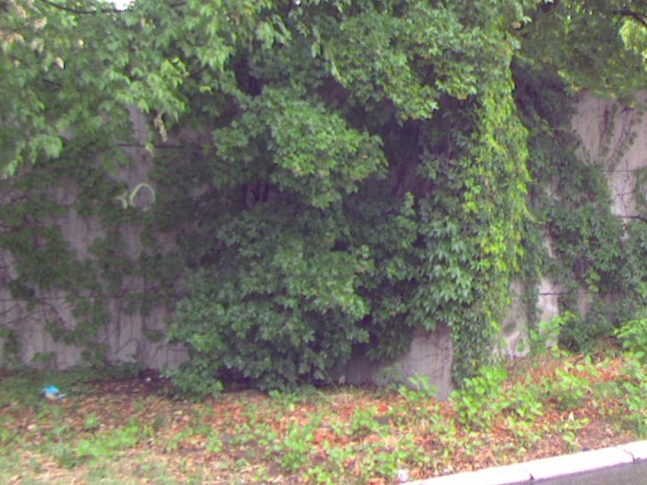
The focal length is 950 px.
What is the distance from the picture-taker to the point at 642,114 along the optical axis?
38.3 ft

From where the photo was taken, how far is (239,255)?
26.9ft

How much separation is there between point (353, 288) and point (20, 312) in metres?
3.65

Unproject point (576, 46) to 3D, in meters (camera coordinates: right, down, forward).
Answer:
(2.87, -2.14, 10.54)

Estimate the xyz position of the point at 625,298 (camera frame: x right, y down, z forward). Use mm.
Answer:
(3711, 666, 11295)

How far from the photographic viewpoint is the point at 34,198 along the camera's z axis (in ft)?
31.3

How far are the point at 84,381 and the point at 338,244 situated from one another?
2.61 m

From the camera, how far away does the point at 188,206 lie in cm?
898

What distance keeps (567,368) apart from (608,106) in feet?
12.4

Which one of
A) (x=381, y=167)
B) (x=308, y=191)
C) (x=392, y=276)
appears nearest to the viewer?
(x=308, y=191)

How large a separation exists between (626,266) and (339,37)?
577 centimetres

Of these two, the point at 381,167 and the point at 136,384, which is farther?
the point at 136,384

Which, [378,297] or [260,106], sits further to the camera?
[378,297]

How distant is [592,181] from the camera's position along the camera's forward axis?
11.5 m

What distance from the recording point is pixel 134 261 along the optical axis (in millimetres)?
10001

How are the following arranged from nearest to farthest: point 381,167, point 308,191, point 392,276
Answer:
point 308,191, point 381,167, point 392,276

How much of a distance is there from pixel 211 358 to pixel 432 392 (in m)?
2.02

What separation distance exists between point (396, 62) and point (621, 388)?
3.31 metres

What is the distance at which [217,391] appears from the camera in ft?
26.0

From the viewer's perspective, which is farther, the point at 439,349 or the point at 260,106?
the point at 439,349

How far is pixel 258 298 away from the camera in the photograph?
7.97 metres

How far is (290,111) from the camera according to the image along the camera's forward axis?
22.5 feet

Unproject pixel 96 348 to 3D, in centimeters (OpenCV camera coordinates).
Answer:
(-228, 103, 987)
